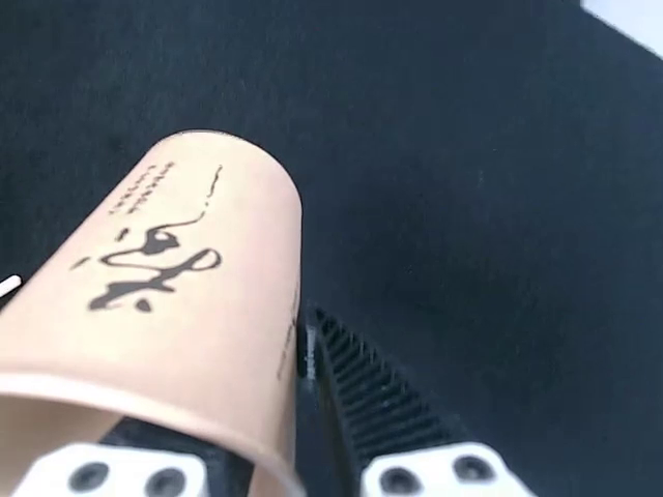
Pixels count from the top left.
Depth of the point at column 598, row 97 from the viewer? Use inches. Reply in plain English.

The point at column 598, row 97 lies at roughly 15.1 in from the camera.

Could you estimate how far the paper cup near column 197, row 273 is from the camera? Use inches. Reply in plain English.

The paper cup near column 197, row 273 is at a depth of 4.2 in.

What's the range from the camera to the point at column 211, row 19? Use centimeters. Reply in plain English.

From the lens, the point at column 211, row 19 is about 31.5 cm away.

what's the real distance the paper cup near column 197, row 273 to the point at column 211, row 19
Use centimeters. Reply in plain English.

The distance of the paper cup near column 197, row 273 from the point at column 211, row 19 is about 26.5 cm.

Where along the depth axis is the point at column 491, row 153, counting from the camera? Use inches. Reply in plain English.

The camera is separated from the point at column 491, row 153 by 14.1 in.

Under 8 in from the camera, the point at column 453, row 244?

No.

